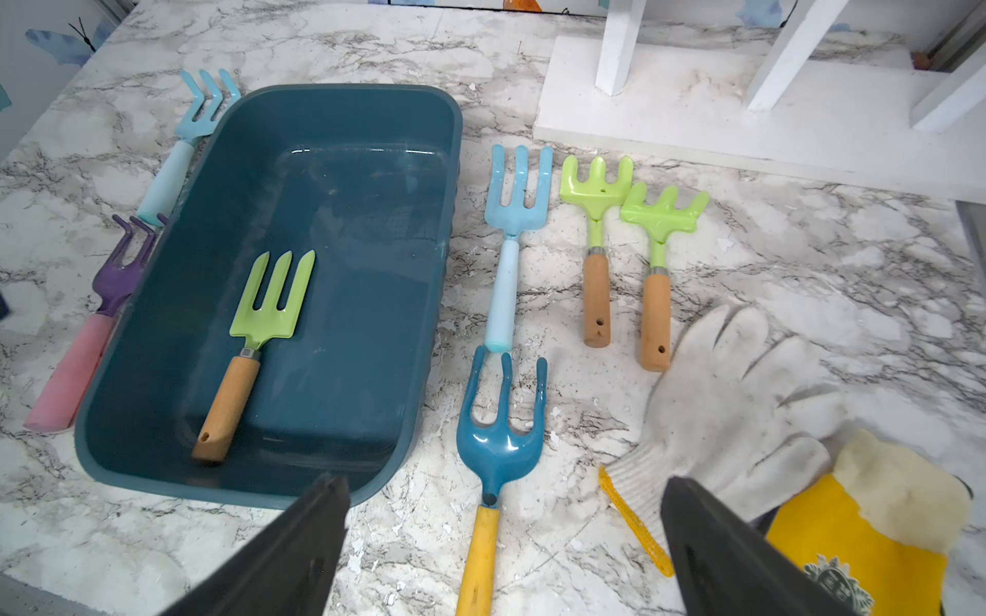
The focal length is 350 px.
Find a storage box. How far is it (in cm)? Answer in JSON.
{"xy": [346, 239], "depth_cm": 36.0}
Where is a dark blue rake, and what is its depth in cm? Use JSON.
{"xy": [498, 443], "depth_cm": 27.7}
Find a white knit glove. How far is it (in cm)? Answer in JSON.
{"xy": [731, 405], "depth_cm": 27.6}
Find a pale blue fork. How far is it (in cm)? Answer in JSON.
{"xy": [515, 239], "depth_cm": 33.6}
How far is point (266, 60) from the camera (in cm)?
47.8
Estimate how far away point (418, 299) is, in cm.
33.0
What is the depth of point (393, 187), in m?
0.378
